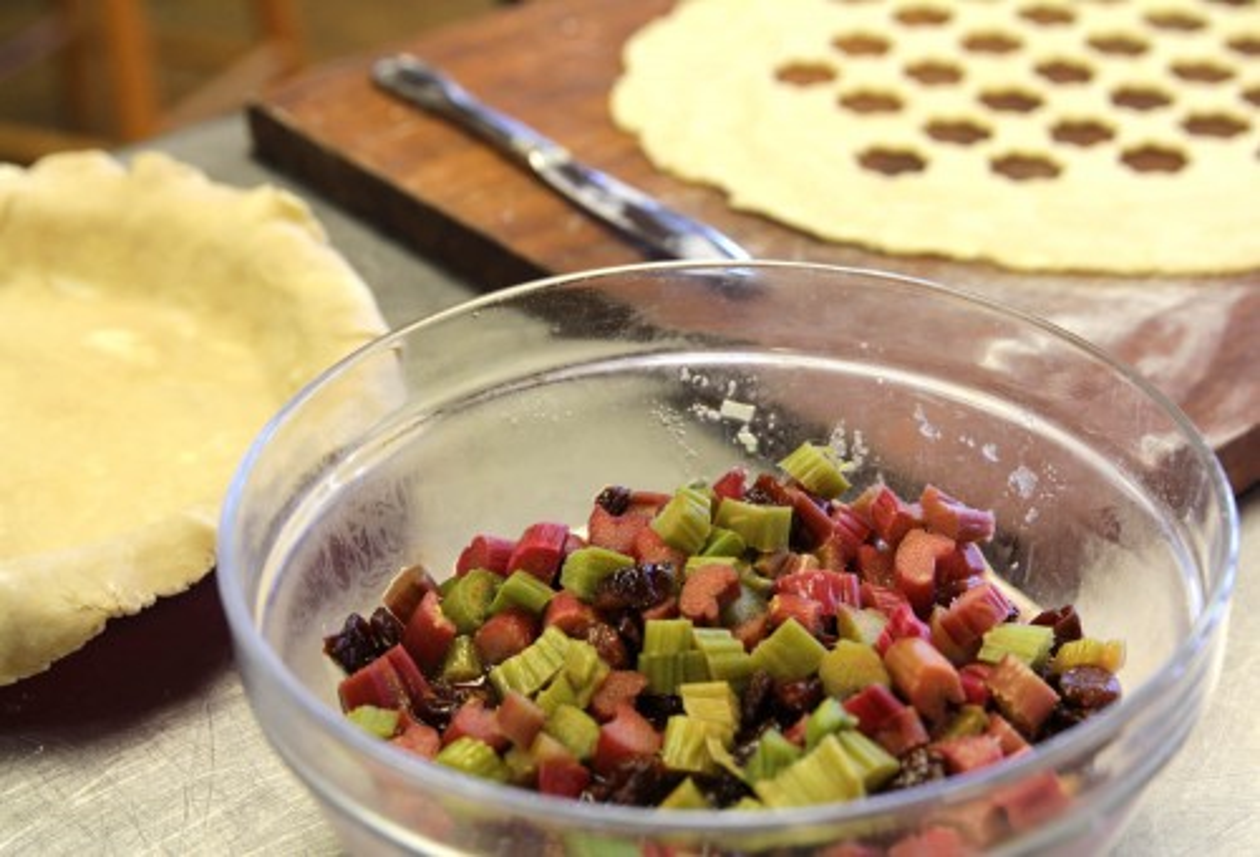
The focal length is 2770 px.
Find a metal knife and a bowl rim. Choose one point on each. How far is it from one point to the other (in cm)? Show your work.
Metal knife: at (555, 165), depth ≈ 107.8 cm
Bowl rim: at (724, 820), depth ≈ 60.0 cm
Gap across the image ≈ 19.4 cm
Depth gap = 107.8 − 60.0 = 47.8 cm
Distance = √(gap across the image² + depth gap²) = √(19.4² + 47.8²) = 51.6 cm
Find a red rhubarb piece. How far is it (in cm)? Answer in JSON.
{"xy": [822, 588], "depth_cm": 71.8}
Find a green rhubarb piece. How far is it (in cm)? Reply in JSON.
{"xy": [815, 780], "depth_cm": 64.7}
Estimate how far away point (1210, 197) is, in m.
1.068
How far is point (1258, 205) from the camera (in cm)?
105.6
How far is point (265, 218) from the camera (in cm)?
99.2
